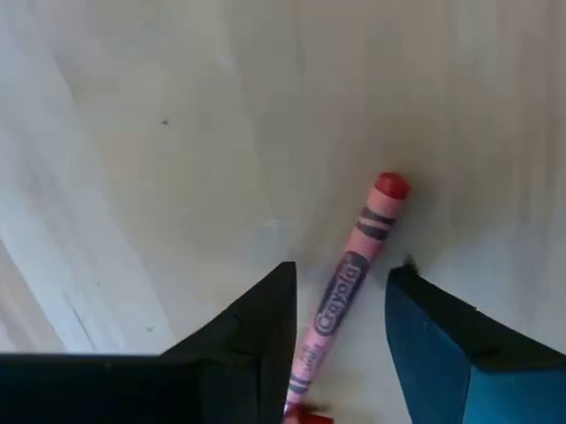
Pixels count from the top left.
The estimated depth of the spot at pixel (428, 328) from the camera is 72 mm.
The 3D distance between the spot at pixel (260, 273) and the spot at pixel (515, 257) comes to 67 mm.
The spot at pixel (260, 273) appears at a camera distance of 107 mm.
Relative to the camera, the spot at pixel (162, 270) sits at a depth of 113 mm.
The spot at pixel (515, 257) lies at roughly 92 mm from the camera.
